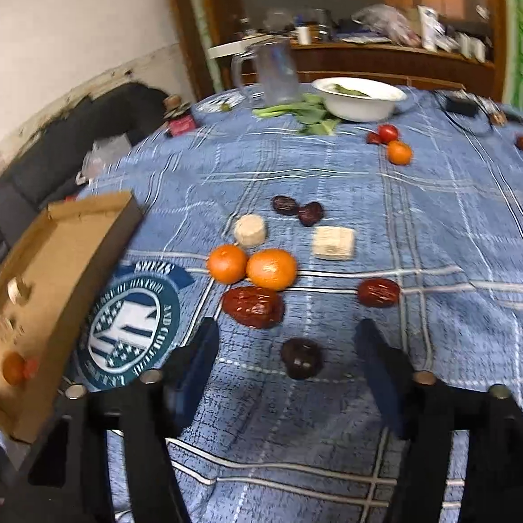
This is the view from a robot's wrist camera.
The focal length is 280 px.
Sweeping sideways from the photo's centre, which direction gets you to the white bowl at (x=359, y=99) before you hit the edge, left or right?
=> Right.
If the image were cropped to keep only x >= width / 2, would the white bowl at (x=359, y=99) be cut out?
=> No.
